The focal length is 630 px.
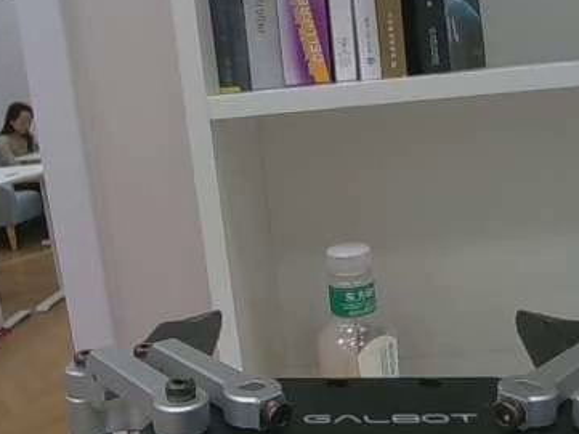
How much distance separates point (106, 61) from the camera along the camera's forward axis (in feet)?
2.396

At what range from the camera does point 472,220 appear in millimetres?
724

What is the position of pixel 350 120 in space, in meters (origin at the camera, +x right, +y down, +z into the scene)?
(0.070, -0.109, 0.712)

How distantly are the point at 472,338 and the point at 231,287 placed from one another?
14.59 inches

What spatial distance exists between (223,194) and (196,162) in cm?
3.6

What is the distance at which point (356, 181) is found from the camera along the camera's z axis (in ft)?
2.385

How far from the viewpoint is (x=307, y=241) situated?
0.748m

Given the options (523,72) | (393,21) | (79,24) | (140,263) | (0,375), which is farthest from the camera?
(0,375)

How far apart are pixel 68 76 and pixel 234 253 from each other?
1.129 feet

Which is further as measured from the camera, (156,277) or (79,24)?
(156,277)

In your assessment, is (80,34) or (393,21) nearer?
(393,21)

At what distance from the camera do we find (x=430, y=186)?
0.719 m

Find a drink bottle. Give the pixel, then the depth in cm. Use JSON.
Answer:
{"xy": [350, 300], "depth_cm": 53.6}

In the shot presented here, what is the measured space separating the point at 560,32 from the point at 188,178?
1.484 ft

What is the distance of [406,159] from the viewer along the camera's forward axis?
0.715 meters

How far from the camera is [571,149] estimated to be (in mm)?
693

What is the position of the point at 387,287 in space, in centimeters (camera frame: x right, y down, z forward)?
(11.7, 8.3, 75.1)

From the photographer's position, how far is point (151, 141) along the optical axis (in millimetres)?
747
